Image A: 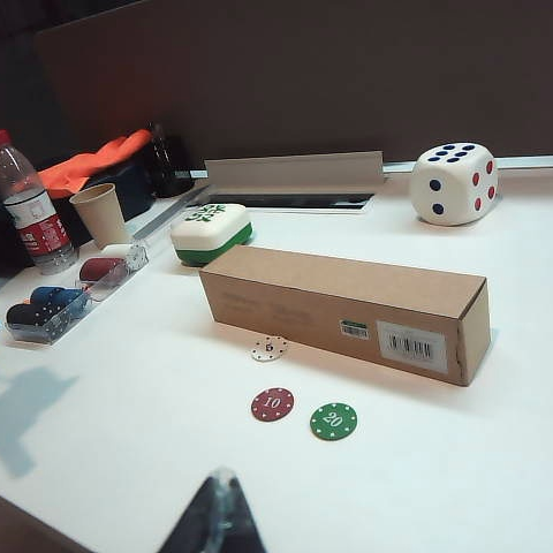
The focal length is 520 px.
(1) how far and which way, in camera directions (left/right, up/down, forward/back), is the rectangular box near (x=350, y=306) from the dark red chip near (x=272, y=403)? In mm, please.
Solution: right 69 millimeters, up 86 millimeters, back 3 millimeters
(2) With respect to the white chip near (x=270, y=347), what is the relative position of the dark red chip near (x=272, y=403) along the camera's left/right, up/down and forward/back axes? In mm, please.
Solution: right 2 millimeters, down 40 millimeters, back 71 millimeters
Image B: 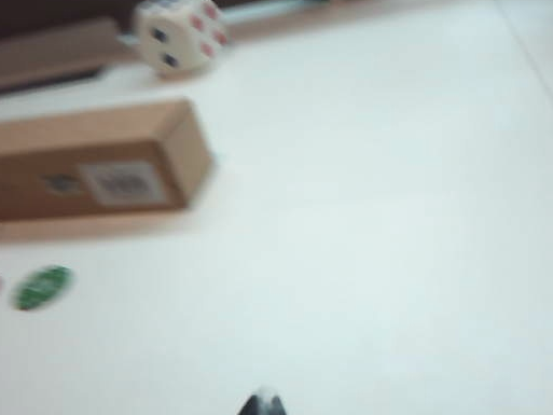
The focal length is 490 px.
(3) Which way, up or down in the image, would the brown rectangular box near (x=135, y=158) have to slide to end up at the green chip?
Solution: down
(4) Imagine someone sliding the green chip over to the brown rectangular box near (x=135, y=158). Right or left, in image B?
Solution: right
